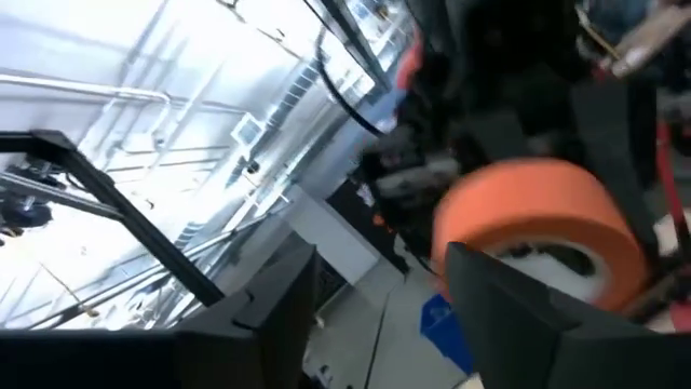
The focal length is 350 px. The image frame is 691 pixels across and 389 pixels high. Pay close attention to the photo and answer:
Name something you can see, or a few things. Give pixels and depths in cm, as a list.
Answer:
- orange roll (534, 231): 10.3 cm

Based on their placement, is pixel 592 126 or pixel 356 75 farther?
pixel 356 75

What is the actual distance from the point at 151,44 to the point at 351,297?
417.7 cm

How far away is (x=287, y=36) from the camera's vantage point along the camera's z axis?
3806 millimetres

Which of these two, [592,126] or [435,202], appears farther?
[435,202]

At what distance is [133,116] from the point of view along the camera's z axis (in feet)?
10.20

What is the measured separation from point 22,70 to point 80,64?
0.34 meters

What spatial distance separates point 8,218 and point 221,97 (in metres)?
2.09

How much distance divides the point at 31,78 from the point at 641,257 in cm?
301.5

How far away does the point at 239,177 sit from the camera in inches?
194.13

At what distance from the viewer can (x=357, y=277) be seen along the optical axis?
5493 millimetres

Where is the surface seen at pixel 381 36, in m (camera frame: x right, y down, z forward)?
(0.428, -2.026, 4.382)

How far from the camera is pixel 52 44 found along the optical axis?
7.306ft

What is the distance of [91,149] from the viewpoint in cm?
297.6

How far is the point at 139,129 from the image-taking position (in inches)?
128.12

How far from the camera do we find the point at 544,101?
0.17 m

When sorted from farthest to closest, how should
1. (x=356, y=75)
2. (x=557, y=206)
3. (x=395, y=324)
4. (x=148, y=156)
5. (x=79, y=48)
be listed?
(x=356, y=75) > (x=395, y=324) > (x=148, y=156) > (x=79, y=48) > (x=557, y=206)

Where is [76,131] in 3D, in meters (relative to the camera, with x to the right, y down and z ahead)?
(-2.154, -0.526, 2.748)
